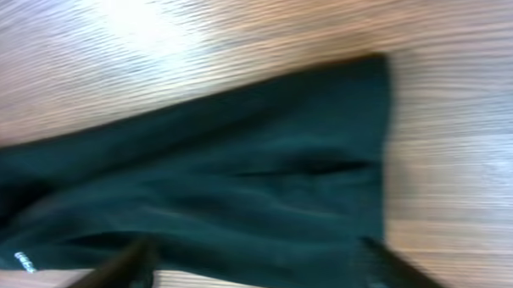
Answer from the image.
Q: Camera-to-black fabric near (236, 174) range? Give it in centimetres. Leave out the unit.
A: 20.1
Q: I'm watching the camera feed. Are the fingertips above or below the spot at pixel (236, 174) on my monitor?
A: below
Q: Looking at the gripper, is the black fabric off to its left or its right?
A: left
